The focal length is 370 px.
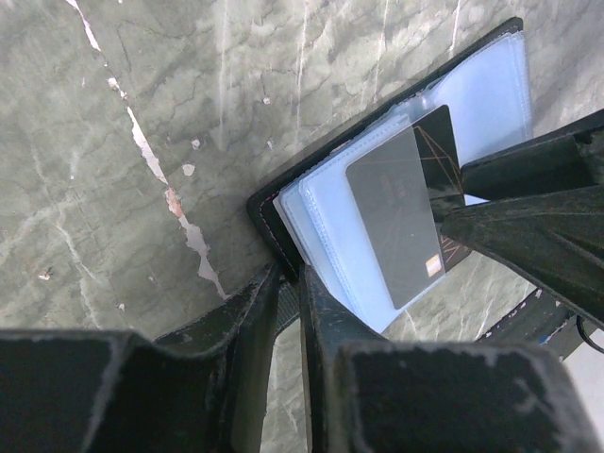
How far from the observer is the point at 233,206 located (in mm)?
135

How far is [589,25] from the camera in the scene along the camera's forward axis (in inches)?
8.18

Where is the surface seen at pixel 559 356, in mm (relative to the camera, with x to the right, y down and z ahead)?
(242, 120, 343)

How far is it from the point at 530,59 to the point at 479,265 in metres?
0.12

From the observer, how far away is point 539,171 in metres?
0.15

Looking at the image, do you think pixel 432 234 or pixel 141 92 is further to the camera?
pixel 432 234

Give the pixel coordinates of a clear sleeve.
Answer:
[401, 222]

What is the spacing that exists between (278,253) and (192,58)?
7.4cm

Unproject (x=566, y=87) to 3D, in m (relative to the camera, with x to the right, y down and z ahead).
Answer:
(0.158, -0.084, 0.217)

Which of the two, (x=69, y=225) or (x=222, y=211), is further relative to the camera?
(x=222, y=211)

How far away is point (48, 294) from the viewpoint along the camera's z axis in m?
0.11

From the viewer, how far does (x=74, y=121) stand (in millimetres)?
102

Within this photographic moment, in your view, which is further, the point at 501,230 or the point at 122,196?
the point at 501,230

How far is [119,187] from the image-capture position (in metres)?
0.11

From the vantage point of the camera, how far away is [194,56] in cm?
11.2

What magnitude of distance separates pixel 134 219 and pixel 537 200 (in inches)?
5.45

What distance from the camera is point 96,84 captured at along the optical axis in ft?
0.34

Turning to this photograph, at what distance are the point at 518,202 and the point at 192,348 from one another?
124 millimetres
